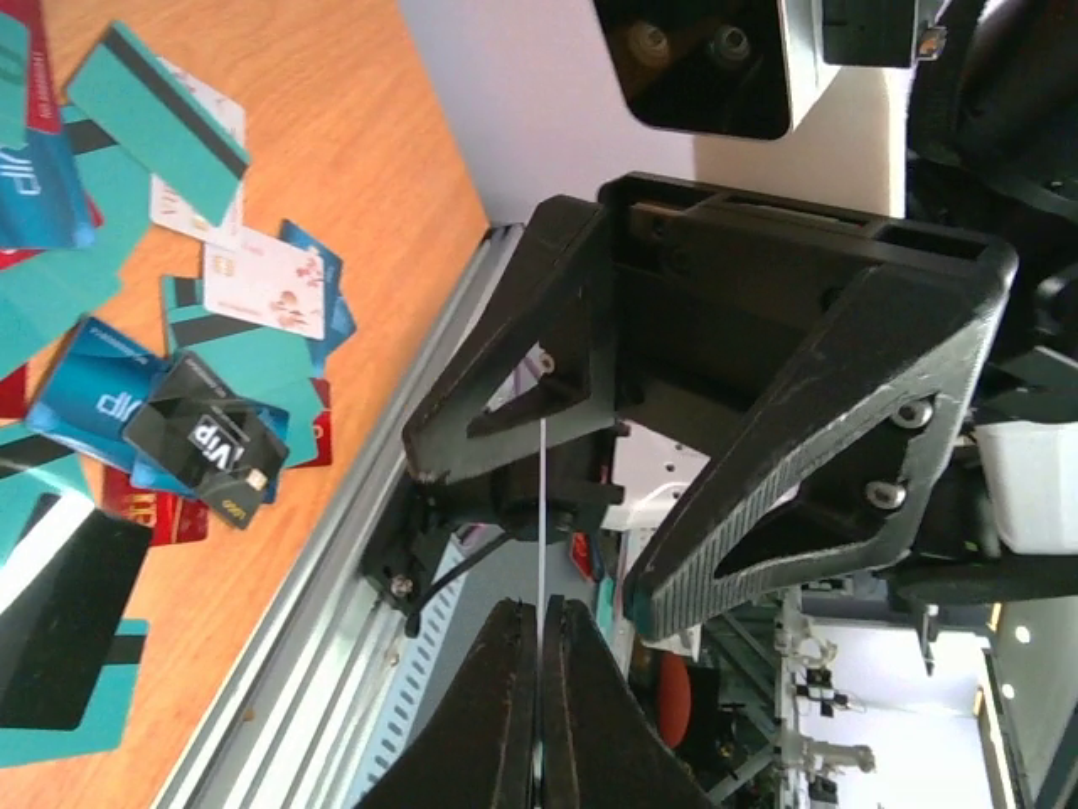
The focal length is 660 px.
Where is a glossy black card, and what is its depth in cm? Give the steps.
Position in the image: (196, 428)
Edges: (181, 479), (245, 399)
Apparent size = sqrt((245 - 181)^2 + (479 - 399)^2) = 102 px
True size ≈ 5.3 cm
Distance = focal length * true size / apparent size = 660 * 5.3 / 102 = 34.3 cm
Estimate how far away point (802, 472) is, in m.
0.113
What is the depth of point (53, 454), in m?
0.268
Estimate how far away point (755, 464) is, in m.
0.108
